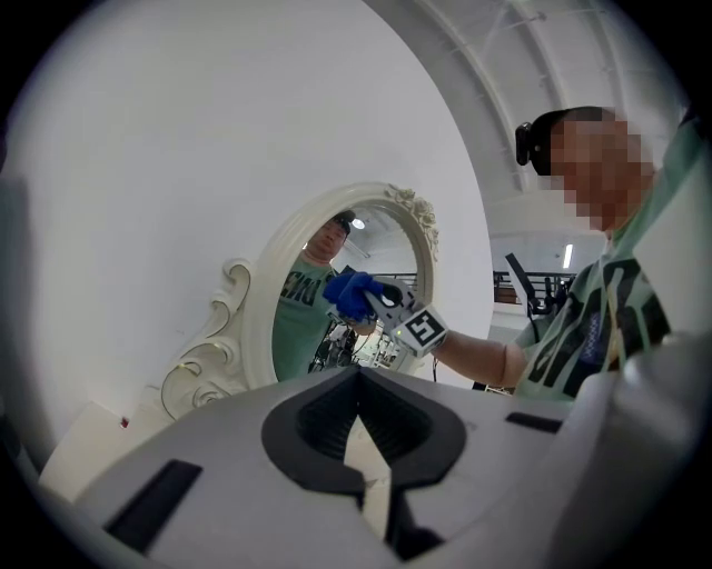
Which one is deeper in the image, the surface at (343, 316) or the surface at (491, 175)?
=> The surface at (491, 175).
Find the distance between the surface at (332, 287) and the camera.
=> Around 36.0 centimetres.
The surface at (333, 310) — depth?
=> Around 37.4 centimetres.
What distance is there between the surface at (431, 193) and the surface at (463, 191)?
=> Around 51.7 centimetres.
Compare the depth of the surface at (431, 193) and the surface at (207, 262); which is closer to the camera?
=> The surface at (207, 262).
Looking at this photo, what's the depth of the surface at (463, 191)?
=> Around 86.8 centimetres.
If you stretched a string from the surface at (332, 287) straight to the surface at (333, 310), how long would it be?
=> Around 5.5 centimetres.
What's the spatial distance between the surface at (491, 175) and the surface at (343, 316)?
=> Around 536.5 centimetres.
